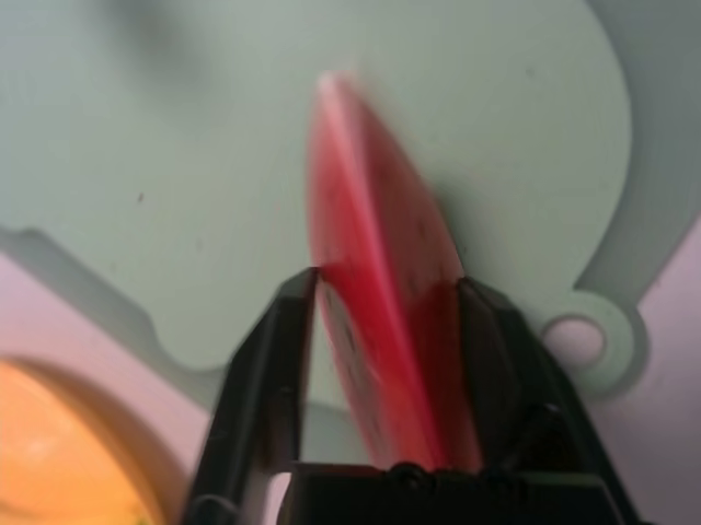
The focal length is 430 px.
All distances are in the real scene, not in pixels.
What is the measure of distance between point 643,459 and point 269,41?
0.200 m

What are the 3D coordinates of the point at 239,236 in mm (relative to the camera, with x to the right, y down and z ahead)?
(-44, -11, 172)

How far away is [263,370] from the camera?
0.087m

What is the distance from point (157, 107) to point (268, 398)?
140 mm

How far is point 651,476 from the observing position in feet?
0.494

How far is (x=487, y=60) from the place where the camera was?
14.0cm

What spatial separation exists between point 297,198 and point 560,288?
9.8 centimetres

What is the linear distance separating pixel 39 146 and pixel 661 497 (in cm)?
28.1

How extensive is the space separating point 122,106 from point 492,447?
181mm

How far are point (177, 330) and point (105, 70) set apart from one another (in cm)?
11.1

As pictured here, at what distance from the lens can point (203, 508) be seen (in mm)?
66

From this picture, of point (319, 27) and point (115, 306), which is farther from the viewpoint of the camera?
point (115, 306)

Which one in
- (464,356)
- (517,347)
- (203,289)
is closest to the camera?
(517,347)

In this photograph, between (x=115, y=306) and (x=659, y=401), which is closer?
(x=659, y=401)

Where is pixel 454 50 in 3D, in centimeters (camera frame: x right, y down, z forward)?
(3.4, -7.1, 14.2)

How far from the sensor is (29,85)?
18.4 centimetres

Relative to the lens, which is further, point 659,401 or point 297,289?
point 659,401

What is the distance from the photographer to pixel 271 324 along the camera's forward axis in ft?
0.322

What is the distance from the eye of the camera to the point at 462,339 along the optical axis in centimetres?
12.4

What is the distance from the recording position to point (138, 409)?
20.0 centimetres

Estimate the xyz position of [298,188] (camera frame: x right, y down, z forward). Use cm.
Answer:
(-2.0, -2.9, 16.3)

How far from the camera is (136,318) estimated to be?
0.191 meters

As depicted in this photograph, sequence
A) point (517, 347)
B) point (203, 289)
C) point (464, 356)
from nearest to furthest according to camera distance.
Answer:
point (517, 347), point (464, 356), point (203, 289)
